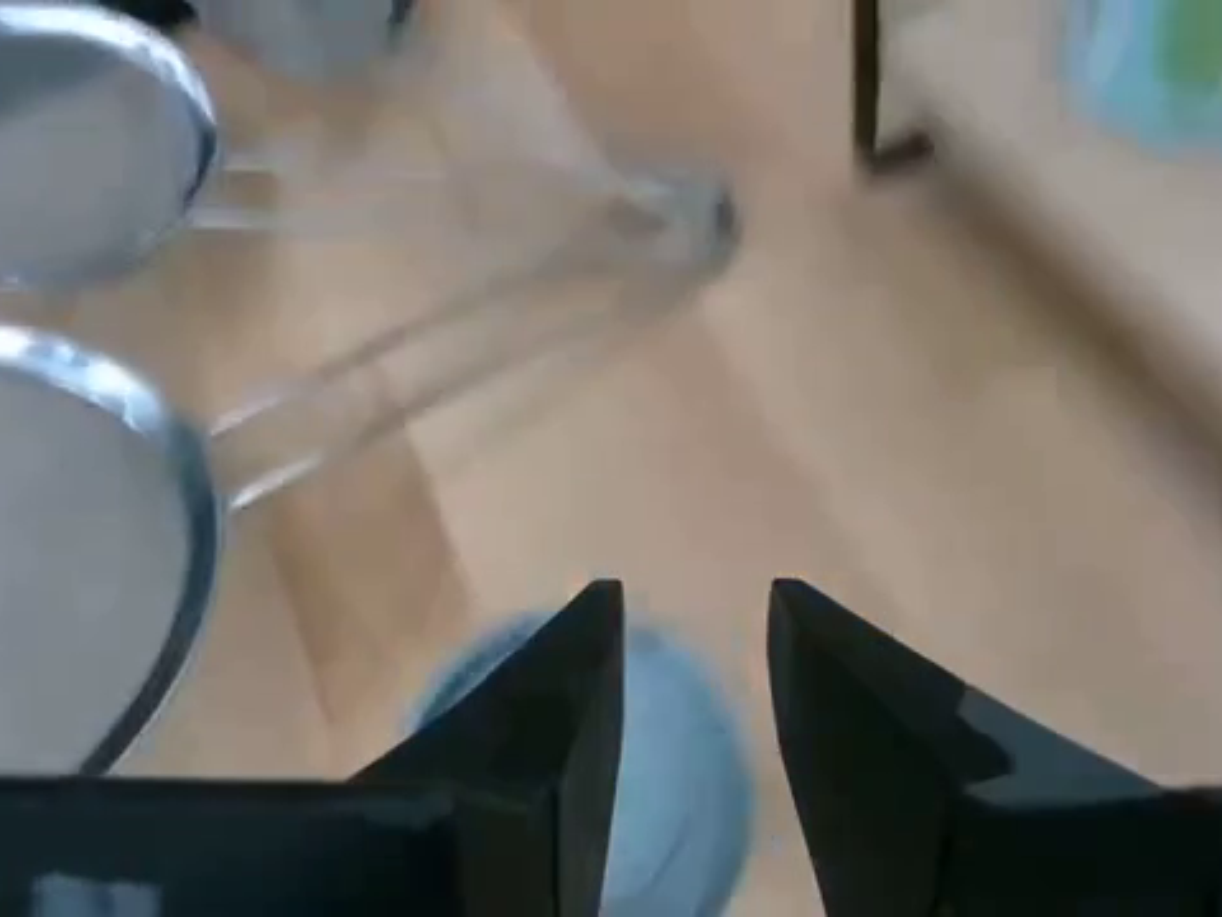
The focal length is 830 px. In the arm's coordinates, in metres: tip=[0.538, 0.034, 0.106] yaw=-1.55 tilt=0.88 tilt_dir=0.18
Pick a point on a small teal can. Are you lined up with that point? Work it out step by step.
Small teal can: at (1205, 75)
Where the gripper would land if lowered vertically: (741, 751)
Gap right in the picture ~ 0.111 m
Gap up in the picture ~ 0.118 m
Picture right, in the arm's axes = (cos(yaw), sin(yaw)) = (cos(-1.55), sin(-1.55)) = (0.021, -1.000)
Picture up, in the arm's axes = (-sin(yaw), cos(yaw)) = (1.000, 0.021)
Move = gap right * picture right + gap up * picture up = 0.111 * (0.021, -1.000) + 0.118 * (1.000, 0.021) = (0.120, -0.109) m
Goal = tip + move = (0.538, 0.034) + (0.120, -0.109) = (0.658, -0.075) m
Length of the move = sqrt(0.120**2 + (-0.109)**2) = 0.162 m
Lined up (within 0.02 m)? 0.162 >= 0.02, so no
